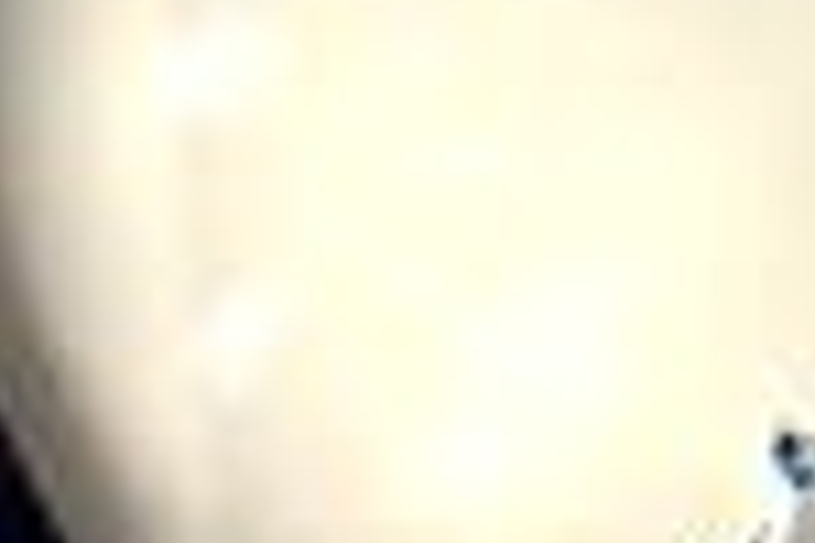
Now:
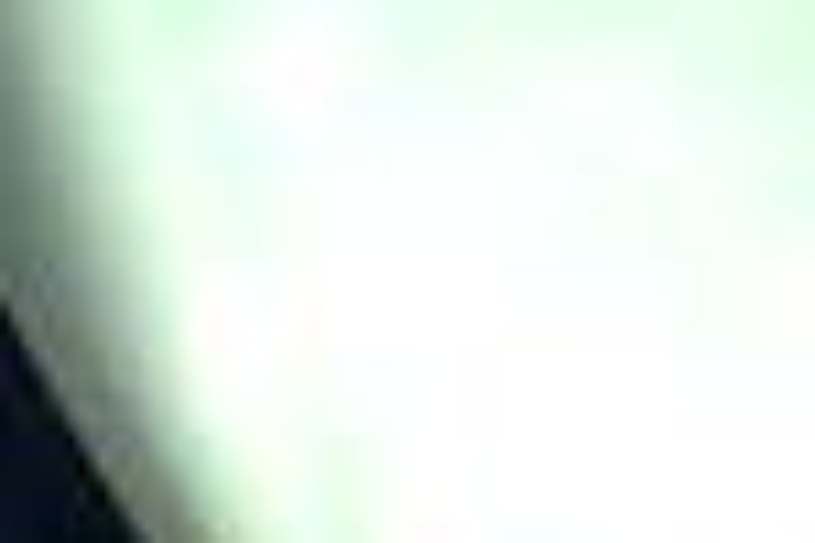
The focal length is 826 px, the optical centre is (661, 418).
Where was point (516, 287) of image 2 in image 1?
[466, 132]
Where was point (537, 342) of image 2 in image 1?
[471, 185]
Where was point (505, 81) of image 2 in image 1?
out of view
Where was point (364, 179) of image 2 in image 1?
out of view
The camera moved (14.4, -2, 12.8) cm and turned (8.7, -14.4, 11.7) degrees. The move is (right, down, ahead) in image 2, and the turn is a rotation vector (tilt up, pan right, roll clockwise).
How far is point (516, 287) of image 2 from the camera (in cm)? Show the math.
Same point in image 1: (466, 132)
Lens distortion: too large to triangulate
Estimated depth ≈ 102.8 cm
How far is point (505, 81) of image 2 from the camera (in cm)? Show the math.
Same point in image 1: out of view, so can't triangulate
Estimated depth ≈ 83.2 cm
